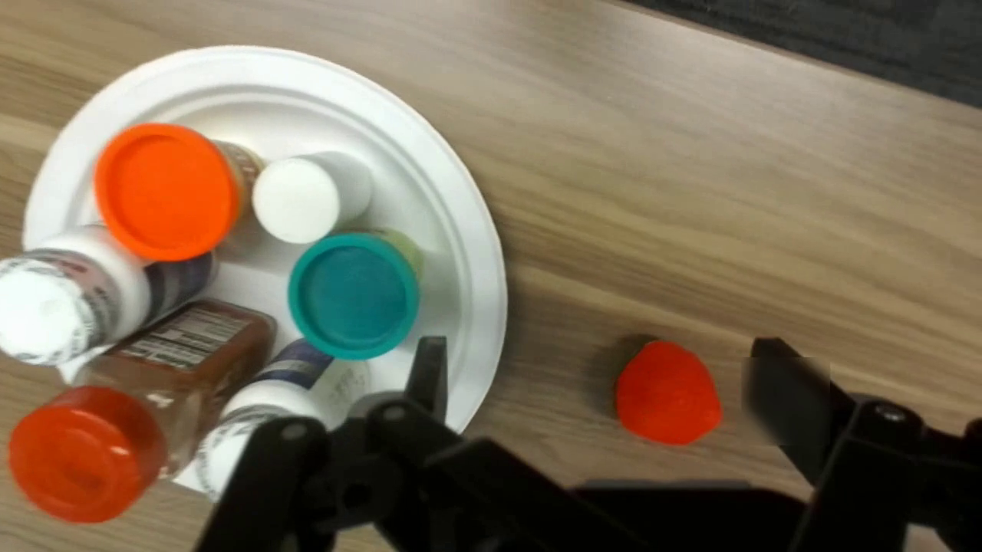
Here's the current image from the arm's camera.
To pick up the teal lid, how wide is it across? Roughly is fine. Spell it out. fifty-one millimetres
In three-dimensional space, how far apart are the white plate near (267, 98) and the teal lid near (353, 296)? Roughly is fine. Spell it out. ninety-six millimetres
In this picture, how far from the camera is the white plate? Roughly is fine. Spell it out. two hundred forty-two millimetres
